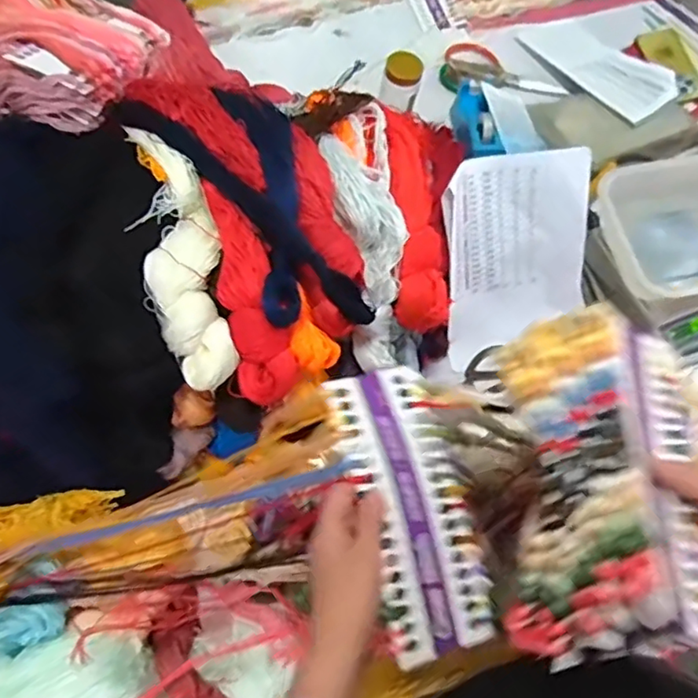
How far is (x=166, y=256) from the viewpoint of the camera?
0.629 metres

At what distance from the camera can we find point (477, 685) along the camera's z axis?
41.1 centimetres

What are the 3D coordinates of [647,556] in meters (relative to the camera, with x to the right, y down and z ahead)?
(0.186, 0.130, 0.373)

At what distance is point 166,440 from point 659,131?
0.956m

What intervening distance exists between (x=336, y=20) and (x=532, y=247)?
2.062ft

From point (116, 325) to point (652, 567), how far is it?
1.686ft

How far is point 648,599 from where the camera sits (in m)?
0.362

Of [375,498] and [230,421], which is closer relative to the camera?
[375,498]

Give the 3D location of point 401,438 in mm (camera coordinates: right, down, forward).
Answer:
(46, 78, 524)

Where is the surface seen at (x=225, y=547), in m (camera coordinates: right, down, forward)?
(-0.153, 0.248, 0.744)

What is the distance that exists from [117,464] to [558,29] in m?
1.108

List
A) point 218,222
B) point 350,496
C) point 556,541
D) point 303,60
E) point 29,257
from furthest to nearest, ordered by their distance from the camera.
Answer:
1. point 303,60
2. point 218,222
3. point 29,257
4. point 350,496
5. point 556,541

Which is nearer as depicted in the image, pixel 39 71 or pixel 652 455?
pixel 652 455

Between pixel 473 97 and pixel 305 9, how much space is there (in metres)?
0.419

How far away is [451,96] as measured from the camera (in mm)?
1084

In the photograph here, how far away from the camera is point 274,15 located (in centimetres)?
116.5

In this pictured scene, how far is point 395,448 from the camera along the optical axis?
20.44 inches

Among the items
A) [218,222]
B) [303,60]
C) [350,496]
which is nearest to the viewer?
[350,496]

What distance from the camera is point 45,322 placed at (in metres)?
0.575

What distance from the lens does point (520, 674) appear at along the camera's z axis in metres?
0.416

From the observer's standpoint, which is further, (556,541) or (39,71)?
(39,71)

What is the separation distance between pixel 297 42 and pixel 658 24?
70.7 cm

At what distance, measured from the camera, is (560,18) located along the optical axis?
1168 millimetres
